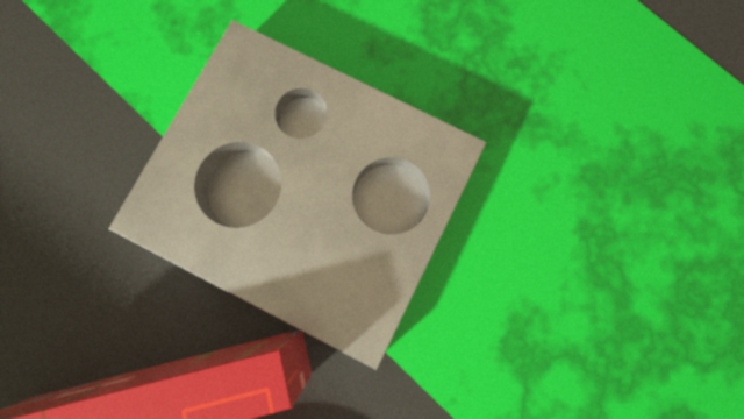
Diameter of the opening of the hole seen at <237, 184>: 5.4 centimeters
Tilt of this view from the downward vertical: 8 deg
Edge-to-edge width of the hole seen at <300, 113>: 3.3 centimeters
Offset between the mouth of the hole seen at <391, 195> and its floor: 1.9 centimeters
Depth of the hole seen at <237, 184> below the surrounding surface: 2.2 centimeters
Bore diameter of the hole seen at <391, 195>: 4.8 centimeters
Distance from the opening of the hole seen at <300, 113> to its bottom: 1.5 centimeters
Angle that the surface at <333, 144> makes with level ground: 0 deg
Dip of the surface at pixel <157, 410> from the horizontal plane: 0 deg
